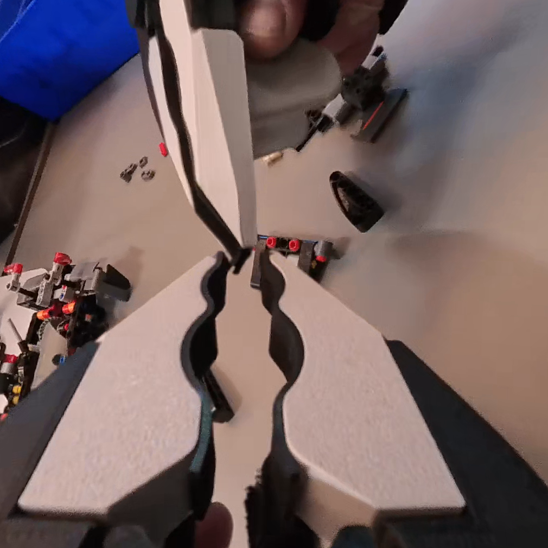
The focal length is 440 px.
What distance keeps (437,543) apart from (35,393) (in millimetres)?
71

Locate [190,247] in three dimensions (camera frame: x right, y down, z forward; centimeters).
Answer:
(-6.1, -1.8, 30.9)

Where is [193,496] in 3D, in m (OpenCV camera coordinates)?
(-0.014, 0.037, 0.070)

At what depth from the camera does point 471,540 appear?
0.193ft

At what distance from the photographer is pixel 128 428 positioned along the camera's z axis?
7.2cm

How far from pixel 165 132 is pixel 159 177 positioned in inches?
7.80

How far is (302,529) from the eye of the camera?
18.6cm

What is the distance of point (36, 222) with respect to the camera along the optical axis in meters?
0.498

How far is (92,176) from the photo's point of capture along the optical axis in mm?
451

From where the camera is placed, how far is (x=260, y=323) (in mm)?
245

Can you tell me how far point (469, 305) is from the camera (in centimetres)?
18.5

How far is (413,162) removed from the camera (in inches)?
8.98

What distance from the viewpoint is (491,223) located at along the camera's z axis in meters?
0.193

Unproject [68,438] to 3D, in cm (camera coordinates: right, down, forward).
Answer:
(-3.5, 2.8, 6.9)
